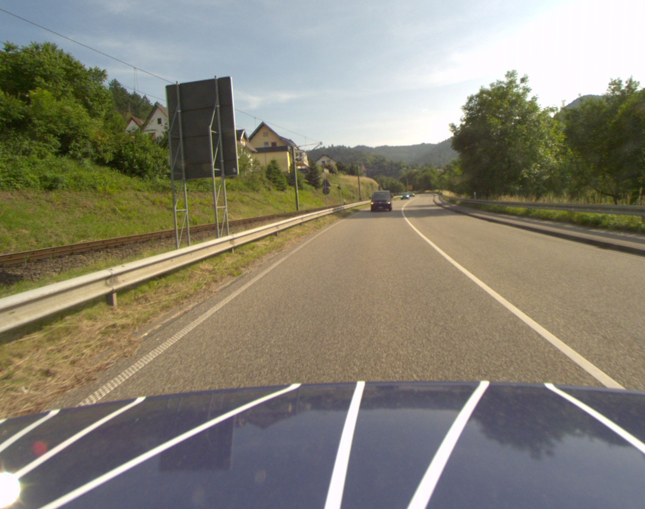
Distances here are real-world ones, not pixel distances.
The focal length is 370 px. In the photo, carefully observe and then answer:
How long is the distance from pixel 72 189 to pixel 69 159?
3156mm

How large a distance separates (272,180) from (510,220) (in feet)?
119

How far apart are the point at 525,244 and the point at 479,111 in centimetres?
2469

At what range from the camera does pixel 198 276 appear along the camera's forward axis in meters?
7.26

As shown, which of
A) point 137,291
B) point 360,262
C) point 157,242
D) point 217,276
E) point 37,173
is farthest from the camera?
point 37,173

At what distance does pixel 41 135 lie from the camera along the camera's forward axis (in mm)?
22485

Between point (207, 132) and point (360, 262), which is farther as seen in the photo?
point (207, 132)

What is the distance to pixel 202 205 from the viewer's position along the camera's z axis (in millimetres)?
31293

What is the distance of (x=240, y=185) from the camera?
41139 millimetres

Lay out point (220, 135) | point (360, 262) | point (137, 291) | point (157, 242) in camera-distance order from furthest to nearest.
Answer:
point (157, 242)
point (220, 135)
point (360, 262)
point (137, 291)

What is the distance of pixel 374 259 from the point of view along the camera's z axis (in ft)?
31.8

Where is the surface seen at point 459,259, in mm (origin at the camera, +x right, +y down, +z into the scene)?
(3514, 114, 9128)

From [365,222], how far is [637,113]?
28249mm

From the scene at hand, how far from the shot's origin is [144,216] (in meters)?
24.5

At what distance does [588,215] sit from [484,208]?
1431 cm

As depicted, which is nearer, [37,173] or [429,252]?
[429,252]

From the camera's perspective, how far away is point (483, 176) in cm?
2935

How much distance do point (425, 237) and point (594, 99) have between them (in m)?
34.7

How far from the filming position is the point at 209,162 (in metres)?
9.86

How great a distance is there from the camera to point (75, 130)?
77.5 feet

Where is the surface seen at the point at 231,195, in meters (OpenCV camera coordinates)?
(-8.90, -6.04, 37.29)

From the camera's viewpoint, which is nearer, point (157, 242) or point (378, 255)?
point (378, 255)

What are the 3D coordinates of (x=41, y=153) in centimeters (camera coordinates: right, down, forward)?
(-1609, -598, 2248)
